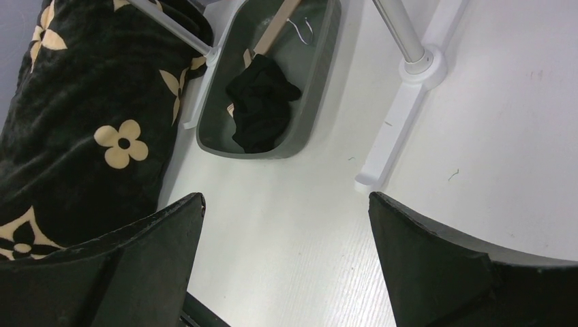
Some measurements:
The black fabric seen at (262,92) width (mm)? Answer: About 150 mm
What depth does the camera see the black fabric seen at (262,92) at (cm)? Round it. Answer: About 54 cm
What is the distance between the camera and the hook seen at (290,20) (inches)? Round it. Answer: About 22 in
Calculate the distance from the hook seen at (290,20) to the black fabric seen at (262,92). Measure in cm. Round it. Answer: About 15 cm
